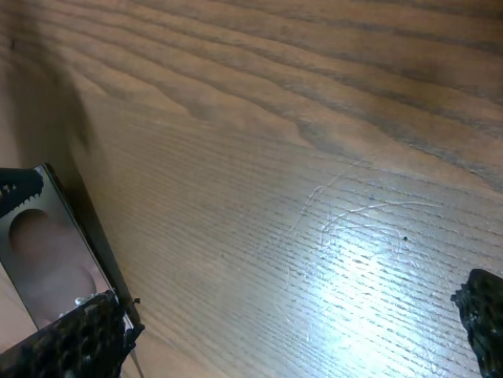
Which way is the shiny plate at (47,252) from the fingertips, left or right, and how far (cm)? 20.4 centimeters to the left
After a 7.2 centimeters push forward along its pointing axis, is the end effector still shy of the shiny plate at (47,252)? Yes or no? yes
